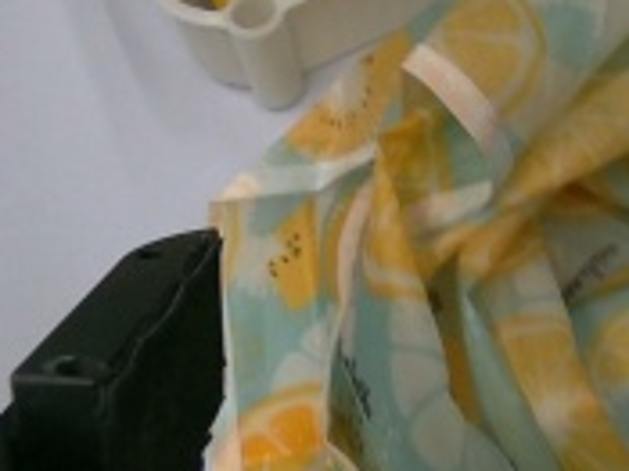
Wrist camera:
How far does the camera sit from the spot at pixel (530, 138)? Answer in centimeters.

That's 16.5 cm.

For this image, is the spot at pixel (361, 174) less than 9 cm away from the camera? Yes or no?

No

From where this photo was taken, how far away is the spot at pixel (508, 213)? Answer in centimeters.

The camera is 16.7 cm from the spot at pixel (508, 213).

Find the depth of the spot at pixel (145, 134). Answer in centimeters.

About 24.6 cm.

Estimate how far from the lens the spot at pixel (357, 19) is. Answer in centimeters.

Close to 22.9 cm.

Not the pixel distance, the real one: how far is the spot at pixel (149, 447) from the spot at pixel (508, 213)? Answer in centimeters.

I get 11.0 cm.

